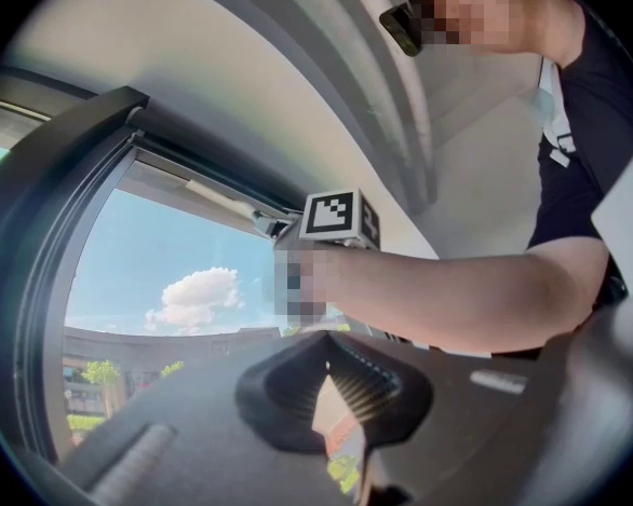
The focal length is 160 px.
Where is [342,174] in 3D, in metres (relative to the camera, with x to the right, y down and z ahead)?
(0.098, -0.294, 0.567)

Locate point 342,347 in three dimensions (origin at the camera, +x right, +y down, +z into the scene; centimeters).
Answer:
(1.5, 5.5, 8.5)

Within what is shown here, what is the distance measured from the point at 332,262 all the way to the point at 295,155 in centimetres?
42.6

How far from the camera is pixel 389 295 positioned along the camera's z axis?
0.128m

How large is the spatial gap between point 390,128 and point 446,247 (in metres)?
1.212

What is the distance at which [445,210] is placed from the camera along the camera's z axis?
1.325m

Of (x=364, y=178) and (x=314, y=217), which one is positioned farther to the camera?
(x=364, y=178)

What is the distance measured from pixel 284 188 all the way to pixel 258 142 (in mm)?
145

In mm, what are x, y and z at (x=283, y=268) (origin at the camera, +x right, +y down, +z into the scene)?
(-38, 17, 185)

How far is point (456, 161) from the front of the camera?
1.245 metres

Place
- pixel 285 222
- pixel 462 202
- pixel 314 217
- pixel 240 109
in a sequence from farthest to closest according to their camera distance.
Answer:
pixel 462 202 → pixel 240 109 → pixel 285 222 → pixel 314 217

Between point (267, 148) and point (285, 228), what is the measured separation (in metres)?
0.341

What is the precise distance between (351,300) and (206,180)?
360 mm

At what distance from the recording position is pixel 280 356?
0.230ft

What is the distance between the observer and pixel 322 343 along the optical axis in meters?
0.096

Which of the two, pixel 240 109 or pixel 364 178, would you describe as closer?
pixel 240 109

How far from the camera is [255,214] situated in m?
0.297

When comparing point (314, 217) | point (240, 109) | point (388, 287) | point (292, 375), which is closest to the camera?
point (292, 375)

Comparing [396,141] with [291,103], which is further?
[396,141]

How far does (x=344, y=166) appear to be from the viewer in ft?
1.765

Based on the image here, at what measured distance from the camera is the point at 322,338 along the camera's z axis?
0.316 feet

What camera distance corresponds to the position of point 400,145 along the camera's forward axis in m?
0.750

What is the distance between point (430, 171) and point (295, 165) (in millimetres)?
1142
